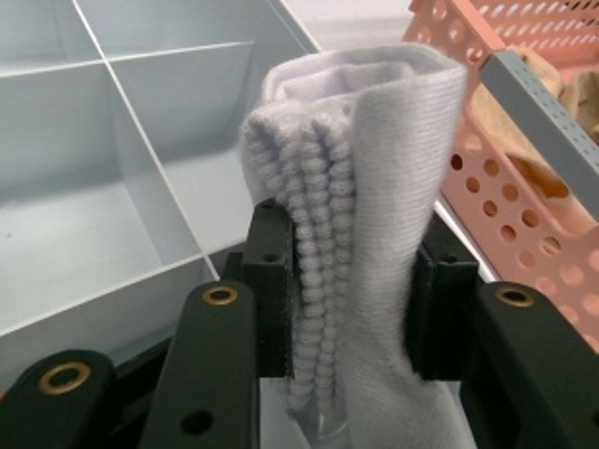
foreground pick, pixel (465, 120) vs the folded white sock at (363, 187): folded white sock at (363, 187)
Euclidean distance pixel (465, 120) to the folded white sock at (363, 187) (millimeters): 149
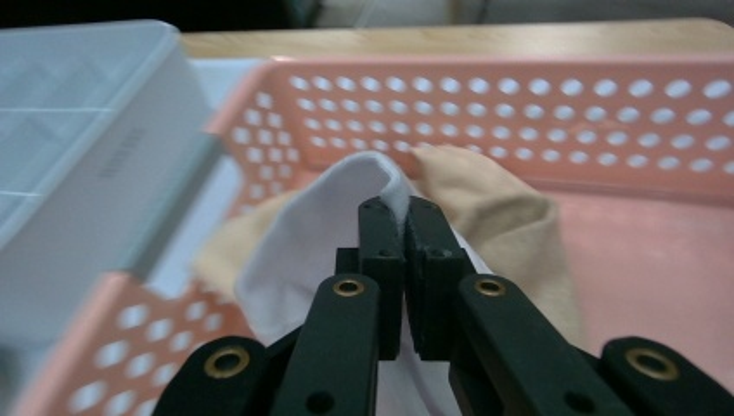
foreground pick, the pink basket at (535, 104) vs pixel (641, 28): pink basket at (535, 104)
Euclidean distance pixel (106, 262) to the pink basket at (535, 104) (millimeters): 272
